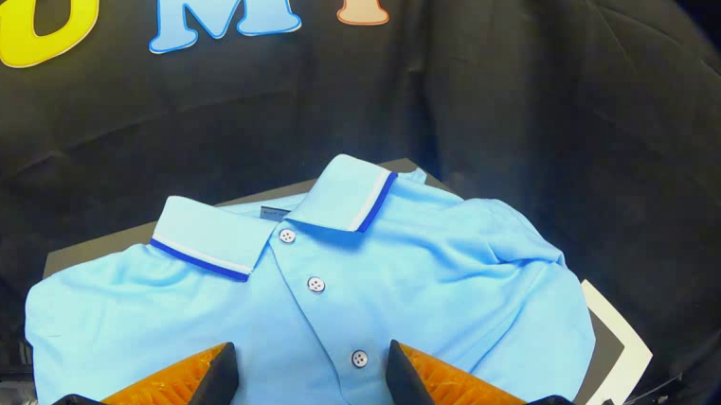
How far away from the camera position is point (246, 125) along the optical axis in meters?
0.698

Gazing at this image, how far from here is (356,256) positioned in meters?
0.194

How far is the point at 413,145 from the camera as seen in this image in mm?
999

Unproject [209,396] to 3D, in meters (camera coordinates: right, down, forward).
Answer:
(-0.055, 0.085, 0.086)

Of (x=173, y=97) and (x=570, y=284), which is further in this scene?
(x=173, y=97)

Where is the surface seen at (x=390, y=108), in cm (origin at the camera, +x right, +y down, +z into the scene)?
(10.0, -33.4, 92.0)

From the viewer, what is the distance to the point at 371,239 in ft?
0.671

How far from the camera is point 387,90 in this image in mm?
880

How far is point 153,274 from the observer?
0.542 ft

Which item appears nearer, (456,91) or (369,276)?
(369,276)

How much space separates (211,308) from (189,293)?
22 millimetres

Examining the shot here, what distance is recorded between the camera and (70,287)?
14.1 centimetres

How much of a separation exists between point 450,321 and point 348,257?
7.8cm

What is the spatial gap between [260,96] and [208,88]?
127mm

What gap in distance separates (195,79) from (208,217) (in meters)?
0.556

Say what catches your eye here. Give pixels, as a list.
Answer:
- white sheet (630, 355)

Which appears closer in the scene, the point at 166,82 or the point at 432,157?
the point at 166,82

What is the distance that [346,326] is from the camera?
0.152 meters
